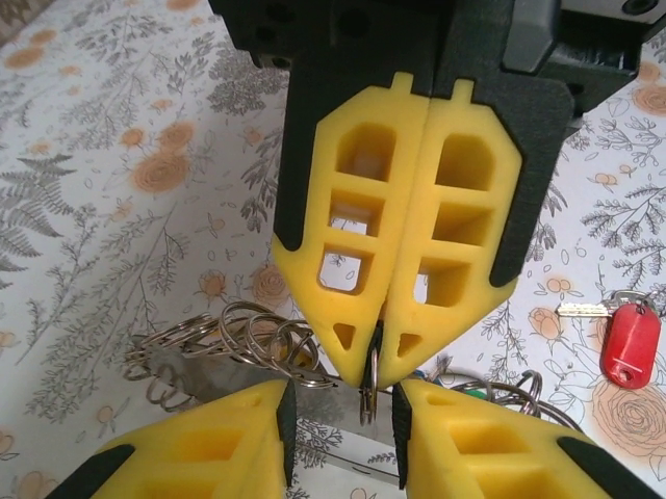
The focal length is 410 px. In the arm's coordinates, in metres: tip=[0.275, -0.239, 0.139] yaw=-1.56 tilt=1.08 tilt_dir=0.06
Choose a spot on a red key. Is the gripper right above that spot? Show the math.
Red key: at (630, 346)
Going straight down, the gripper lands at: (369, 470)
Offset right in the image ≈ 0.139 m
Offset up in the image ≈ 0.054 m
Image right, in the arm's axes = (cos(yaw), sin(yaw)) = (cos(-1.56), sin(-1.56)) = (0.011, -1.000)
Image up, in the arm's axes = (-sin(yaw), cos(yaw)) = (1.000, 0.011)
Move = offset right × image right + offset up × image up = 0.139 × (0.011, -1.000) + 0.054 × (1.000, 0.011) = (0.056, -0.138) m
Goal = tip + move = (0.275, -0.239) + (0.056, -0.138) = (0.331, -0.377) m
Length of the move = √(0.056² + (-0.138)²) = 0.149 m
Lined up (within 0.02 m)? 0.149 ≥ 0.02, so no
